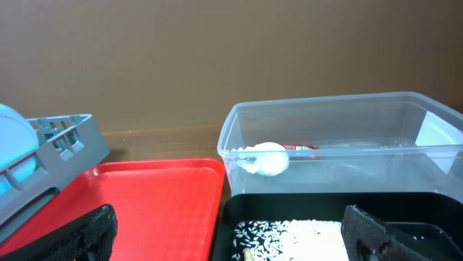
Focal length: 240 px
[request] Could you tell me how far to the left or right the black tray at (425, 214) is from the fingers? Answer in millimetres. Leave out the unit. Use signs: + is right.
[reply] 233
[request] would 85mm of forward travel leave the gripper short of the black tray at (425, 214)
[reply] Yes.
